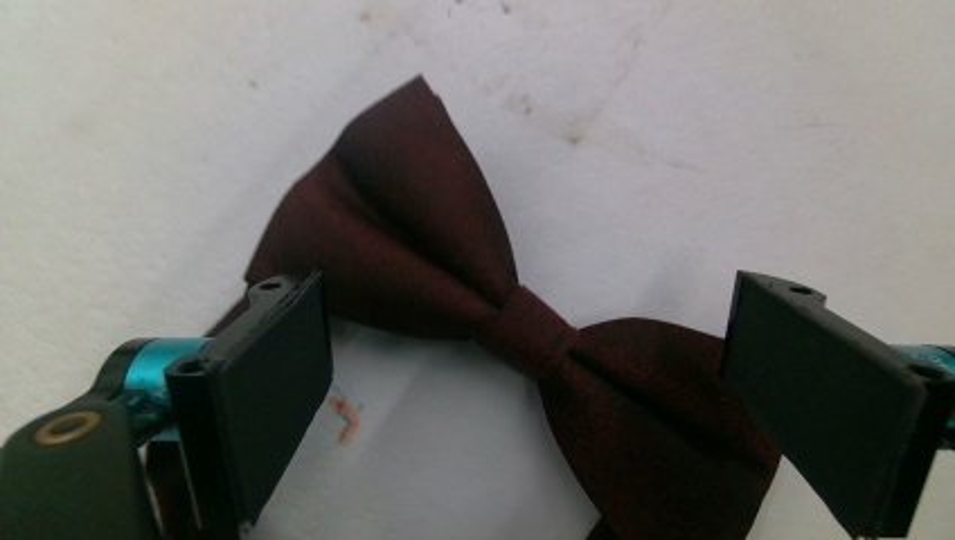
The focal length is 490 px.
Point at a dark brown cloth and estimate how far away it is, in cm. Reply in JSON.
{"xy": [386, 219], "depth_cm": 9.3}
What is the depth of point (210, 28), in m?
0.138
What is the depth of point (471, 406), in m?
0.114
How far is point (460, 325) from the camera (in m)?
0.090
